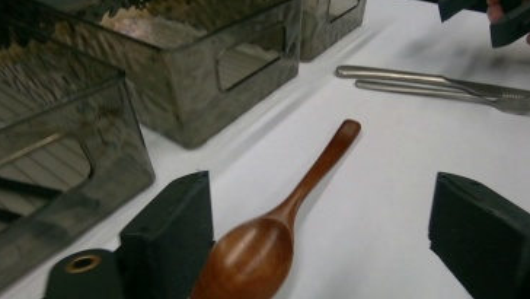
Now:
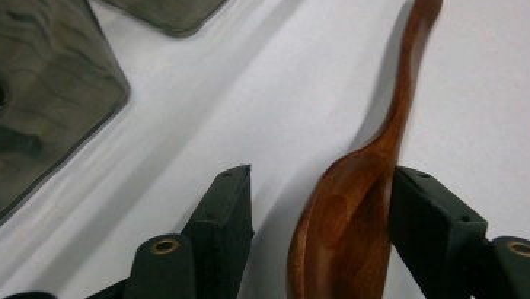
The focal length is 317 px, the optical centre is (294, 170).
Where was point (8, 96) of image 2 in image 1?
[93, 175]
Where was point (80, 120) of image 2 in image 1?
[122, 193]
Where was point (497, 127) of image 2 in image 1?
[391, 211]
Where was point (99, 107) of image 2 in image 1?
[134, 186]
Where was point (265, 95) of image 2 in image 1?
[236, 185]
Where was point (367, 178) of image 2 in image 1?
[279, 232]
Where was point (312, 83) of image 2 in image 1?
[267, 179]
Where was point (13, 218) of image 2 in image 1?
[73, 246]
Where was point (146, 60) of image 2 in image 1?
[168, 162]
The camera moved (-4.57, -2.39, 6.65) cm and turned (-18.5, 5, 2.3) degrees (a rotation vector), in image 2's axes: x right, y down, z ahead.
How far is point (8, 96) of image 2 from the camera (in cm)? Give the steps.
Match in image 1: (93, 175)
Lens distortion: small
Without the rotation = (93, 175) rotated by (18.5, -5, -2.3) degrees = (39, 76)
Shift in x = 39 - 8 = 31 px
Pixels from centre = 39 - 294 = -255 px
Depth = (focal length * move right - pixels from centre * move ahead) / shift = (317 * (-4.57) - (-255) * 6.65) / 31 = (-1448.69 - (-1695.75)) / 31 = 247.06 / 31 = 8.0 cm
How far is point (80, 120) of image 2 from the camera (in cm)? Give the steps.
Match in image 1: (122, 193)
Lens distortion: small
Without the rotation = (122, 193) rotated by (18.5, -5, -2.3) degrees = (78, 95)
Shift in y = 95 - 120 = -25 px
Pixels from centre = 95 - 170 = -75 px
Depth = (focal length * move down - pixels from centre * move ahead) / shift = (317 * (-2.39) - (-75) * 6.65) / (-25) = (-757.63 - (-498.75)) / (-25) = -258.88 / (-25) = 10.4 cm
